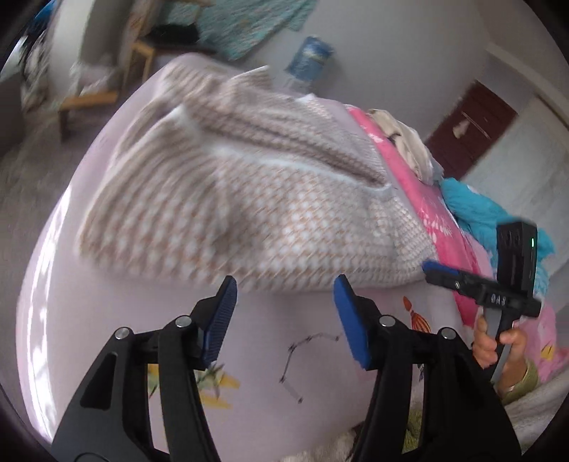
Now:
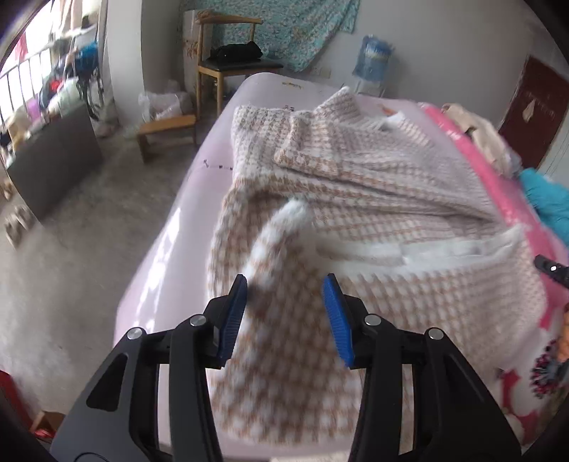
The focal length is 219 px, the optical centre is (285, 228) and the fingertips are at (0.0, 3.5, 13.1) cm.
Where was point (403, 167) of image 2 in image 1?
[292, 119]
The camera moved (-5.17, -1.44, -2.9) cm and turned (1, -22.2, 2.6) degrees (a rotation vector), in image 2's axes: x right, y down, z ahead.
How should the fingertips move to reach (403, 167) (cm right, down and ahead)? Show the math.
Same point in image 1: (292, 119)
Lens distortion: too large to triangulate
Depth: about 24.4 cm
Right of the camera: about 15.2 cm
Down from the camera: about -7.8 cm
Offset = (right, down, depth) - fingertips = (15.2, -7.8, 24.4) - (0.0, 3.5, 13.1) = (15.2, -11.3, 11.3) cm
Between the fingers? no
